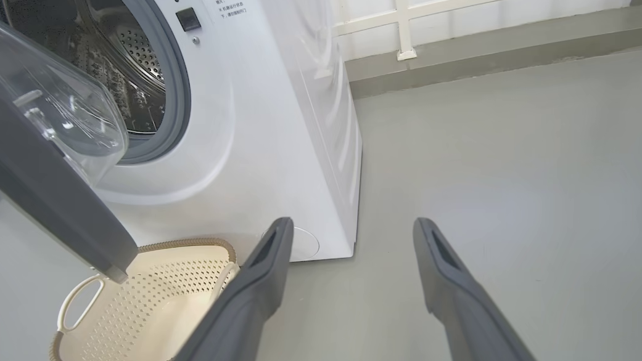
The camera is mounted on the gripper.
Operator: Measure the straight-line distance from the basket located at (x=152, y=301) to the point at (x=532, y=124).
Robot: 98.0cm
Operator: Say the depth of the point at (x=351, y=313).
Robot: 49.2cm
Operator: Give me the depth of the basket located at (x=152, y=301).
Robot: 62.5cm
Operator: Estimate depth: the point at (x=497, y=34).
Robot: 105.6cm
Operator: Would you say the point at (x=35, y=353) lies more than 50cm from where the camera is?
Robot: yes
Operator: Which is further off, the point at (x=112, y=30) or the point at (x=588, y=188)?
Robot: the point at (x=112, y=30)
Operator: Which has the larger distance to the camera, the point at (x=532, y=124) or the point at (x=513, y=194)?
Robot: the point at (x=532, y=124)
